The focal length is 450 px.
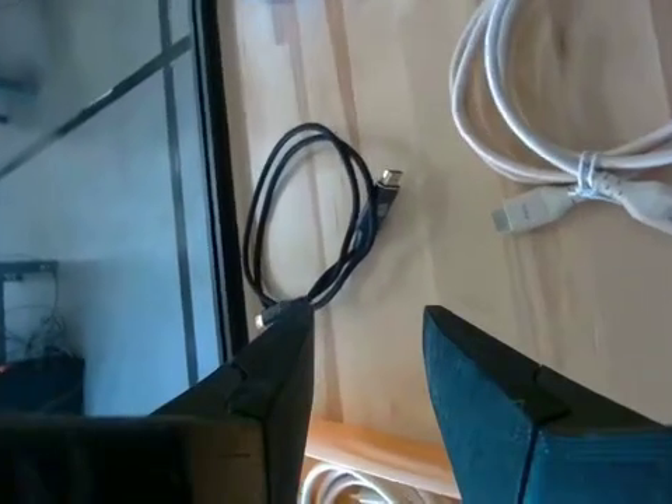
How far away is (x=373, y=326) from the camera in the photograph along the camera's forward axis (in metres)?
0.326

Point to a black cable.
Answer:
(317, 210)

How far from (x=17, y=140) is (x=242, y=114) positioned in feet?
11.318

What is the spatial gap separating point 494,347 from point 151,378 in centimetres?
227.9

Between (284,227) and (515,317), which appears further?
(284,227)

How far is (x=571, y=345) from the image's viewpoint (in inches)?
9.75

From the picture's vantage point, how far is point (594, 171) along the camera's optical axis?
225mm

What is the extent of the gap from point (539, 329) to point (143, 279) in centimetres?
217.1

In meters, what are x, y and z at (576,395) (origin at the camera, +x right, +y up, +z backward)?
(0.034, -0.021, -0.065)

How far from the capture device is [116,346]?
228.9 centimetres

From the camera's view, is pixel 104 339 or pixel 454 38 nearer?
pixel 454 38

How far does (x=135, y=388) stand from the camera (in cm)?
218.1

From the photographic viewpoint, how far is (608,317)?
23.8cm

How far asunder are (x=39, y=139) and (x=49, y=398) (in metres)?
1.660

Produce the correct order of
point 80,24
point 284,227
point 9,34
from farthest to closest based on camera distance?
1. point 9,34
2. point 80,24
3. point 284,227

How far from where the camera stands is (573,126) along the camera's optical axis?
9.79 inches

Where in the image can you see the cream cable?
(595, 114)

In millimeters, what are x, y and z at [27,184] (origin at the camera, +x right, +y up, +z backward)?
(-2065, 454, -2991)

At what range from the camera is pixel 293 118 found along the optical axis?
378 mm
